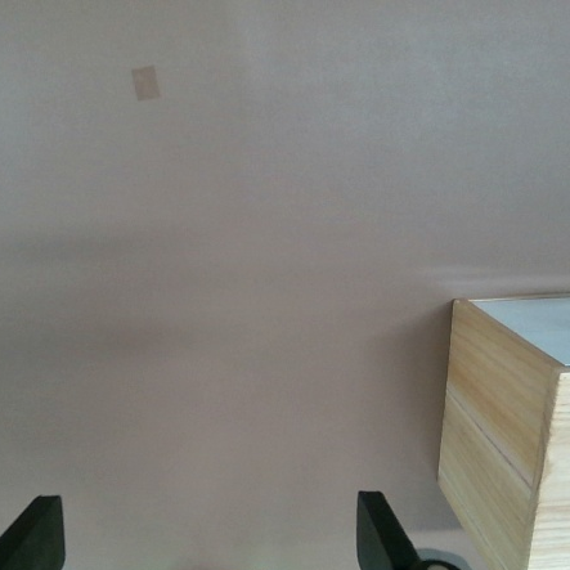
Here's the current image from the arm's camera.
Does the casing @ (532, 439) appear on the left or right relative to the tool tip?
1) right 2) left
1)
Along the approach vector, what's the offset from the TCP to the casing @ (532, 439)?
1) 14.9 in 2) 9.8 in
2)
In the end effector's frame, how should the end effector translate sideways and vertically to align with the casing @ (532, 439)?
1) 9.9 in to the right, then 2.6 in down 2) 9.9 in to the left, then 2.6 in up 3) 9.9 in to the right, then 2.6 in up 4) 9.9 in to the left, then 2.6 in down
1)
